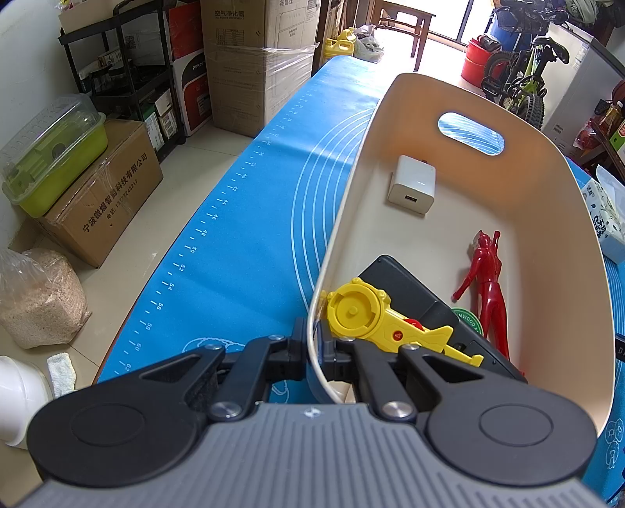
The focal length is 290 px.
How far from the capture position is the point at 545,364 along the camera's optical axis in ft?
0.587

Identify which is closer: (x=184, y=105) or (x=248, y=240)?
(x=248, y=240)

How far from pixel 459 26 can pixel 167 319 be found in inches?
133.88

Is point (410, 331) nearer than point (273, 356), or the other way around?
point (273, 356)

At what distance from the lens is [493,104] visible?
23.2 cm

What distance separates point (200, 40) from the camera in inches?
29.02

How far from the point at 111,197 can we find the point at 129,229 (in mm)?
134

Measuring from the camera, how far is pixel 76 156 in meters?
0.523

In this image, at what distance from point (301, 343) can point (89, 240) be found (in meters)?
0.805

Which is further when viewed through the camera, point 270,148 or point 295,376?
point 270,148

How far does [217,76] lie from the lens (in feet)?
2.755

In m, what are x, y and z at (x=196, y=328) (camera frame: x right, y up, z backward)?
(-0.094, -0.059, -0.214)

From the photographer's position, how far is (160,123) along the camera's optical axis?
2.738 ft

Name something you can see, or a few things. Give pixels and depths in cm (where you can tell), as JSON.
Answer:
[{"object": "white charger", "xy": [412, 185], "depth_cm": 27.6}, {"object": "black box", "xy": [414, 288], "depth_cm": 21.5}, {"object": "yellow toy launcher", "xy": [375, 317], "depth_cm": 18.8}, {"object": "red figurine", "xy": [489, 288], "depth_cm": 23.9}, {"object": "cream storage bin", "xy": [547, 203], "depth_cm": 23.1}, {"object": "green container", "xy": [54, 156]}]

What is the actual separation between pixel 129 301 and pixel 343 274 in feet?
2.205

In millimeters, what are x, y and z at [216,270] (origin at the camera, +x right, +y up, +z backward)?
(-84, -14, -242)

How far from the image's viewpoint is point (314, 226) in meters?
0.275

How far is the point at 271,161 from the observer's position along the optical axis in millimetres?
317
